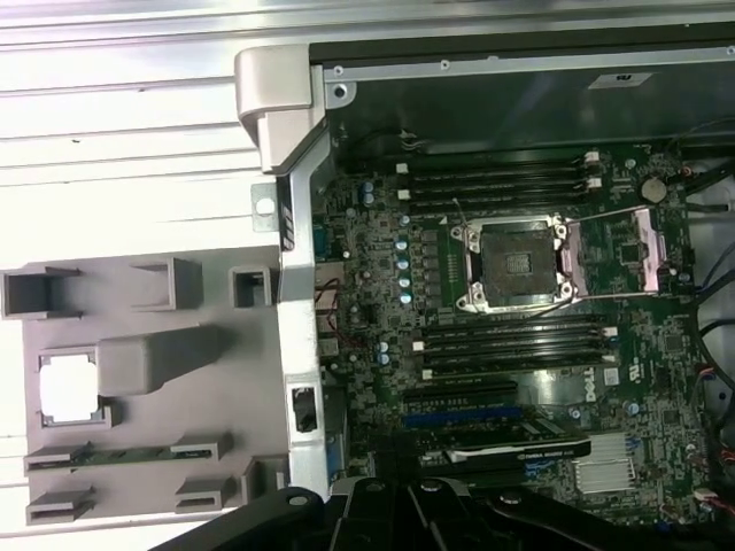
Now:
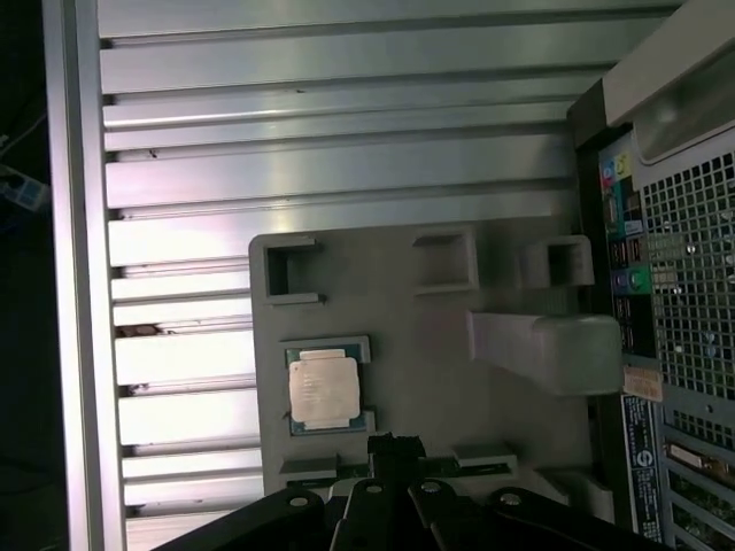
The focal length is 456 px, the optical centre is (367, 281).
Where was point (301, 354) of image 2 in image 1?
[52, 359]
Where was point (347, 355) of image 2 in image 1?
[89, 360]
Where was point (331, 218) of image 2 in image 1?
[90, 248]
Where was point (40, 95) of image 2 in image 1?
out of view
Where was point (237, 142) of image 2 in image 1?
[13, 185]
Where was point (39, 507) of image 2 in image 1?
out of view
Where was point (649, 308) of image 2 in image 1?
hidden
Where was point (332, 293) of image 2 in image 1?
[86, 310]
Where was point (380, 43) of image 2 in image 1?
[134, 100]
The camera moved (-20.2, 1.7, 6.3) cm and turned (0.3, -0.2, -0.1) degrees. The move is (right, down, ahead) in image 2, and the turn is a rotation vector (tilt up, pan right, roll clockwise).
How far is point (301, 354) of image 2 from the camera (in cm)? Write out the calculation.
In image 1: (52, 359)
Lens distortion: small
Corrected for the turn = (52, 359) rotated by (-0.3, 0.2, 0.1) degrees = (54, 361)
Disparity in x = 54 - 301 = -247 px
Pixels from centre = 54 - 367 = -313 px
Depth = (focal length * move right - pixels from centre * move ahead) / disparity = (456 * (-20.2) - (-313) * 6.3) / (-247) = (-9211.2 - (-1971.9)) / (-247) = -7239.3 / (-247) = 29.3 cm
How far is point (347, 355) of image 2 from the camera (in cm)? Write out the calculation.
In image 1: (89, 360)
Lens distortion: small
Corrected for the turn = (89, 360) rotated by (-0.3, 0.2, 0.1) degrees = (91, 362)
Disparity in x = 91 - 347 = -256 px
Pixels from centre = 91 - 367 = -276 px
Depth = (focal length * move right - pixels from centre * move ahead) / disparity = (456 * (-20.2) - (-276) * 6.3) / (-256) = (-9211.2 - (-1738.8)) / (-256) = -7472.4 / (-256) = 29.2 cm
